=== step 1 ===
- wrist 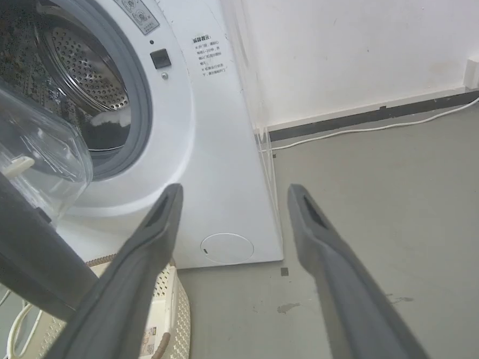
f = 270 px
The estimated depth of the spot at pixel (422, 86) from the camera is 856 millimeters.
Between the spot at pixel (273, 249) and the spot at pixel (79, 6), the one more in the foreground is the spot at pixel (79, 6).
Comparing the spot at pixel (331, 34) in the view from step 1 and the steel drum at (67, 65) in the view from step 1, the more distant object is the spot at pixel (331, 34) in the view from step 1.
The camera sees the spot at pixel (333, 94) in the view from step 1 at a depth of 880 millimeters.
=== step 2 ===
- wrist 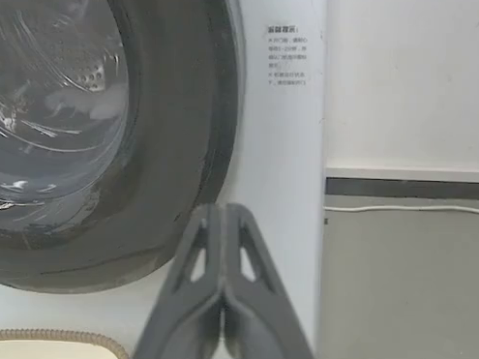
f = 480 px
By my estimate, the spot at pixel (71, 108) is 455 millimeters from the camera.
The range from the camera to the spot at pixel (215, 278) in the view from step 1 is 620 millimeters.
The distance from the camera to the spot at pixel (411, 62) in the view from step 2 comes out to 871 millimeters.
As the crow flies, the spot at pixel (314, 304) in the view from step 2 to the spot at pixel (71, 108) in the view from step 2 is 314 millimeters.
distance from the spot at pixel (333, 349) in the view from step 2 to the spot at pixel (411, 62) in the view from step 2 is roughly 519 millimeters
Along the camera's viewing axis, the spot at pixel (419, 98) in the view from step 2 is 900 millimeters out.
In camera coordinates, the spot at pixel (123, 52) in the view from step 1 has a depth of 332 millimeters.
